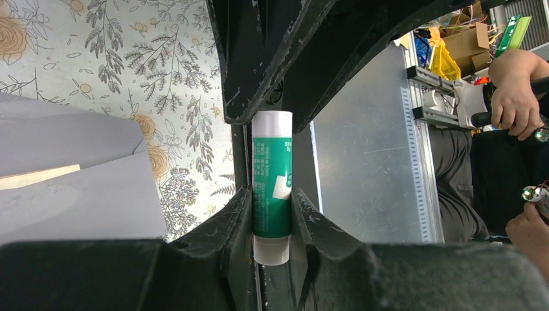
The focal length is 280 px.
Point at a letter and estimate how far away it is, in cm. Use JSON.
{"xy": [39, 176], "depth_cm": 25.0}
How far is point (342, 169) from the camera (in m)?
0.515
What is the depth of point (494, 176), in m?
0.981
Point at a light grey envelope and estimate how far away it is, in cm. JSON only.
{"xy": [78, 194], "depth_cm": 26.6}
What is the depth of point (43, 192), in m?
0.250
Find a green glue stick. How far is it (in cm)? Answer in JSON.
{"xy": [272, 188], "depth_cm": 13.0}
